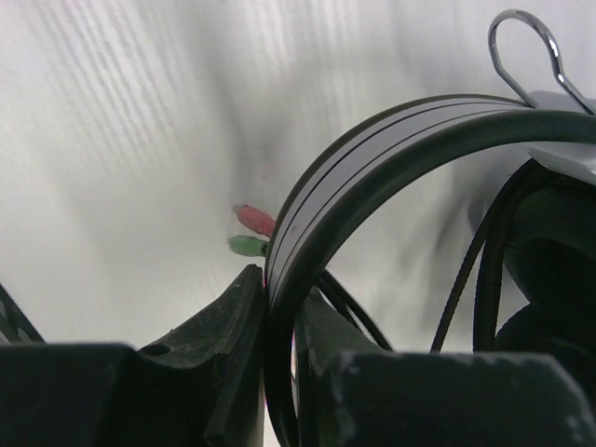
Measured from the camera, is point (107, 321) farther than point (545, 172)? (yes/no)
yes
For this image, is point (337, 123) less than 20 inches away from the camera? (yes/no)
yes
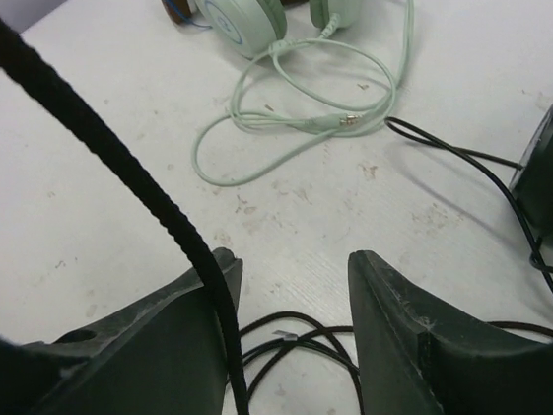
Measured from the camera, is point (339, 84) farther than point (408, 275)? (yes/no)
yes
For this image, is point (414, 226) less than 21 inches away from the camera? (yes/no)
yes
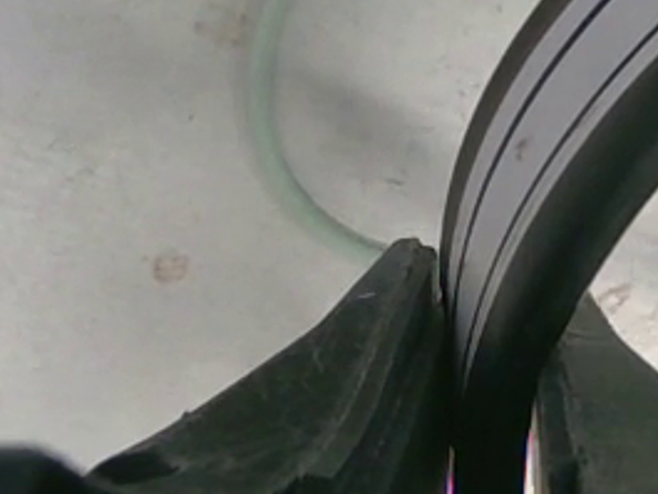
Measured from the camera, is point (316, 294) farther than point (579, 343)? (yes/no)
yes
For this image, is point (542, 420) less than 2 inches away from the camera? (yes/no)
no
